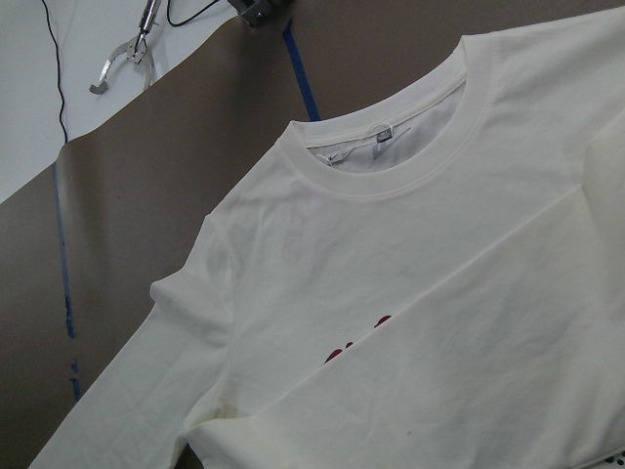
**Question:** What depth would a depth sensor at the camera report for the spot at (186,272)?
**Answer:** 479mm.

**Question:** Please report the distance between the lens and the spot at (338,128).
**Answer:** 413mm.

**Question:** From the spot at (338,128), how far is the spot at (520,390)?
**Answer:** 257mm.

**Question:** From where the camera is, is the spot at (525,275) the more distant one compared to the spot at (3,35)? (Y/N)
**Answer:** N.

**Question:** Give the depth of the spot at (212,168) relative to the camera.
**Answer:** 485mm.

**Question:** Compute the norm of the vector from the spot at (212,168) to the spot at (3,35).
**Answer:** 901mm.

